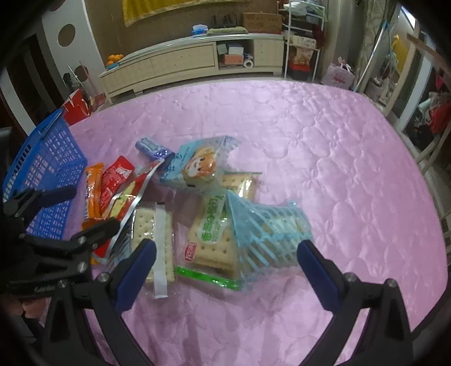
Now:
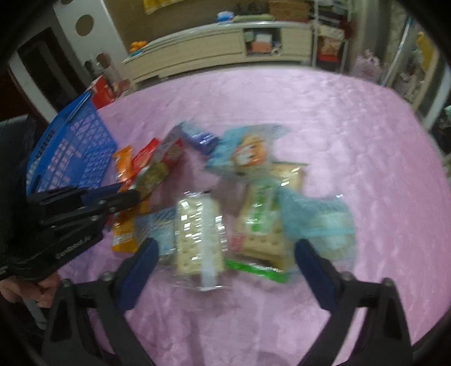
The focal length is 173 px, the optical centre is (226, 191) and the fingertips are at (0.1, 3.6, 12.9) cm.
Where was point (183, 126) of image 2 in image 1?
[144, 142]
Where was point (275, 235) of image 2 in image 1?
[225, 243]
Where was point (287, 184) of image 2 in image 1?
[240, 193]
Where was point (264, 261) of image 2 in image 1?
[215, 269]
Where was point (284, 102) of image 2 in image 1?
[244, 113]
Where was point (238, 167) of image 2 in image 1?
[189, 179]
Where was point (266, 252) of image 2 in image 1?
[217, 260]
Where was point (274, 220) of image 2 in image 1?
[224, 229]
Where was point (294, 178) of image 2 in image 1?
[247, 187]
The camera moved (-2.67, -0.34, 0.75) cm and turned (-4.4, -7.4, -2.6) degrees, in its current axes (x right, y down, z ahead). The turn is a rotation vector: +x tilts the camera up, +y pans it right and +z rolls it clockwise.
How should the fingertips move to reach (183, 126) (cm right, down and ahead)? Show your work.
In image 1: (144, 142)
Lens distortion: too large to triangulate
Estimated depth ~ 24.0 cm
Right of the camera ~ -6.5 cm
Down from the camera ~ -9.7 cm
From the fingertips = (right, down, depth) - fingertips = (-6.5, -9.7, 24.0) - (0.1, 3.6, 12.9) = (-6.6, -13.3, 11.1) cm
If I closed now, would that point be between the fingertips? no
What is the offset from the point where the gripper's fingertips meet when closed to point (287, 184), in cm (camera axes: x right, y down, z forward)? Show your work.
In image 1: (240, 193)
Lens distortion: too large to triangulate
Estimated depth ~ 16.8 cm
Right of the camera ~ 6.3 cm
Down from the camera ~ -0.7 cm
From the fingertips = (right, down, depth) - fingertips = (6.3, -0.7, 16.8) - (0.1, 3.6, 12.9) = (6.2, -4.3, 3.9) cm
If I closed now, would that point be between the fingertips? no
